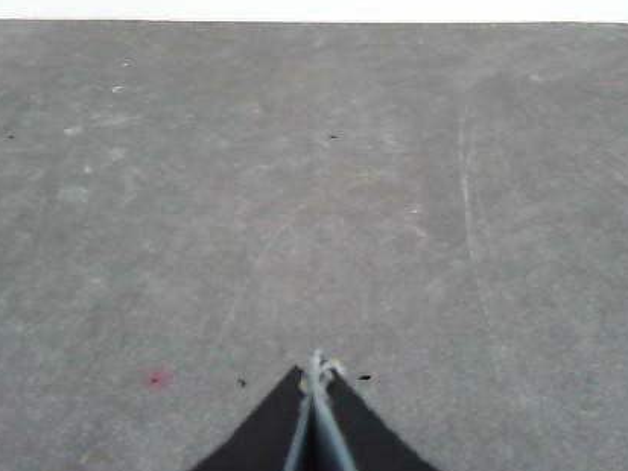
depth margin the surface at (440, 41) over the surface at (461, 132)	18 cm
Distance (the surface at (266, 277), the surface at (561, 120))	30 cm
depth at the surface at (561, 120)	54 cm
depth at the surface at (294, 313)	33 cm
the surface at (14, 435) observed depth	27 cm
the surface at (266, 277) depth	36 cm
lens-to-surface at (47, 412) distance	28 cm
3D distance between the surface at (47, 412) and the surface at (461, 132)	35 cm
